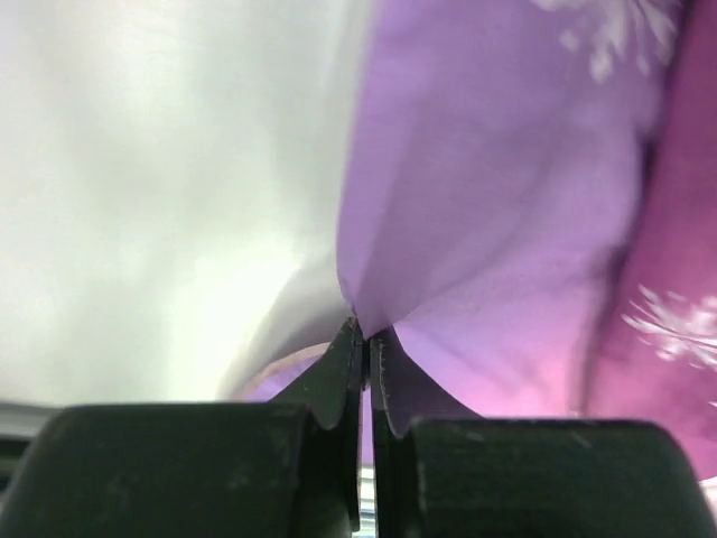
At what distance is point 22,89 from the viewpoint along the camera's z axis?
0.12 meters

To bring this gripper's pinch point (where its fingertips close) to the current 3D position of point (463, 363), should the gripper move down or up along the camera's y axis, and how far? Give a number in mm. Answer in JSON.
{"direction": "down", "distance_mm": 21}

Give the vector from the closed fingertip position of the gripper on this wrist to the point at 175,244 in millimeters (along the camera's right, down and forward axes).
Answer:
(-67, -28, 2)

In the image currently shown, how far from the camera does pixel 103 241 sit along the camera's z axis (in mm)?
152

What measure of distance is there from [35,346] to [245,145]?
0.482ft

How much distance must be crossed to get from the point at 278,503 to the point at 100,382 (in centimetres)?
21.7

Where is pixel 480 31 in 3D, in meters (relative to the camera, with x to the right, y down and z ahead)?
(0.028, -0.057, 0.104)

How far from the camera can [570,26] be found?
104 mm

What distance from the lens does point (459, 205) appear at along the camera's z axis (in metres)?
0.14

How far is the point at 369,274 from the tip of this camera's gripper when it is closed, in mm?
18

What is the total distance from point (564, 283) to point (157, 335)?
0.16m

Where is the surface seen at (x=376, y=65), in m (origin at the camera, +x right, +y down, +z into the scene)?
(0.003, -0.052, 0.111)

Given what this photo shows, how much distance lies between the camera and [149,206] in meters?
0.14

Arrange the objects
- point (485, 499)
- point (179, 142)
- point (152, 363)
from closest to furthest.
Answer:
point (485, 499) < point (179, 142) < point (152, 363)

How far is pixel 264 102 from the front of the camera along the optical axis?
0.12 m

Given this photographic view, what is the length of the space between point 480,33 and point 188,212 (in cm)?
10.1

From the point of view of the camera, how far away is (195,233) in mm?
148

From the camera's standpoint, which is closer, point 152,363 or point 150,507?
point 150,507

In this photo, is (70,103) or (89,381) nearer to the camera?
(70,103)

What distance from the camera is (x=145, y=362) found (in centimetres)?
19.7

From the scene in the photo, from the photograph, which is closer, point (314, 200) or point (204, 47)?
point (204, 47)

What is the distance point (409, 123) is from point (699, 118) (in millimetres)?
75

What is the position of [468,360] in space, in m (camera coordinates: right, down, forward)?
(0.044, 0.038, 0.184)

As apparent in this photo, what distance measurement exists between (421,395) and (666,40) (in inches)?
4.15

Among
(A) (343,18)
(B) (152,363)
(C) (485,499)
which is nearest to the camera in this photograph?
(C) (485,499)

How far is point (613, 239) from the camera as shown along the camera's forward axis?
5.73 inches

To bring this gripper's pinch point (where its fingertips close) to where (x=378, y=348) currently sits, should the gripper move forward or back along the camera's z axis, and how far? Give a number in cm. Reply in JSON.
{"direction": "back", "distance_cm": 3.8}
